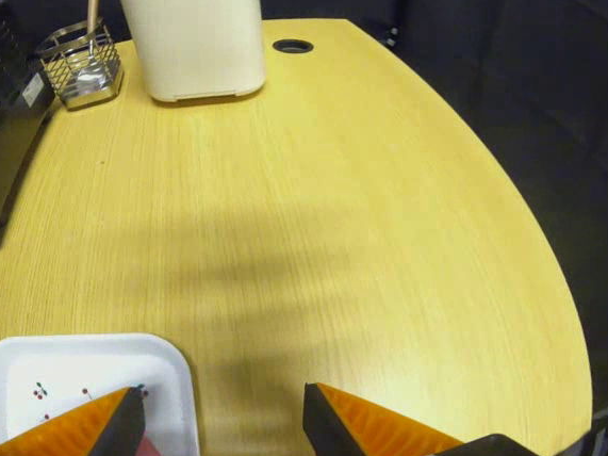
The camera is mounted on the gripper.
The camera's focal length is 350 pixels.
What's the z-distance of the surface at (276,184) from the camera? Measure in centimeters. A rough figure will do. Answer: about 26 cm
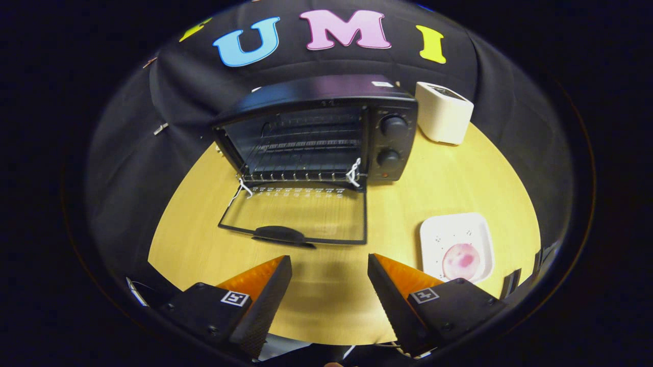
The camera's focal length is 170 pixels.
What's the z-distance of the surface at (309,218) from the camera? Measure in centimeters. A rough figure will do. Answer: about 28 cm
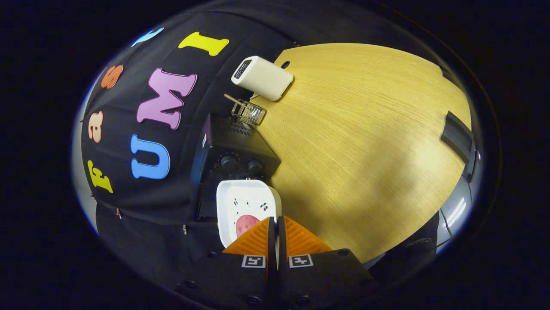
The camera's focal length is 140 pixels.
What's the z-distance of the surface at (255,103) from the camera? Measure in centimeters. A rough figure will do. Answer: about 59 cm
